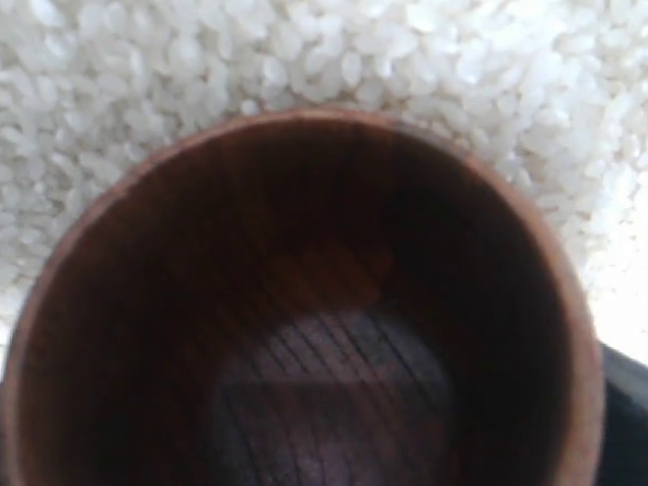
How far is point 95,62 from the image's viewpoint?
0.079 meters

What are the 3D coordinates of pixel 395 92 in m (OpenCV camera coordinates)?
(0.011, -0.023, 0.081)

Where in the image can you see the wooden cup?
(296, 325)

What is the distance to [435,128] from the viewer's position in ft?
0.281

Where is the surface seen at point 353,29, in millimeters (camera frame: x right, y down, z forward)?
(4, -30, 75)

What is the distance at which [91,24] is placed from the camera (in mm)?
76

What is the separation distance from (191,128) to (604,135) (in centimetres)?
6.6

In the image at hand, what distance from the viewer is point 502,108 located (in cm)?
8.3

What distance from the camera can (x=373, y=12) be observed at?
0.074 metres

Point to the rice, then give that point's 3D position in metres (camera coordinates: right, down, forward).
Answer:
(296, 42), at (-0.004, -0.029, 0.078)

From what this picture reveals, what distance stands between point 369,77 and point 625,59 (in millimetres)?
38

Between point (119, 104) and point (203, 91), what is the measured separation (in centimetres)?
1.3

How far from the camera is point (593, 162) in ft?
0.290

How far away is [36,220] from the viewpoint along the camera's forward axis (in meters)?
0.096

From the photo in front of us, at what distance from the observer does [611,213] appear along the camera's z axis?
9.4 cm
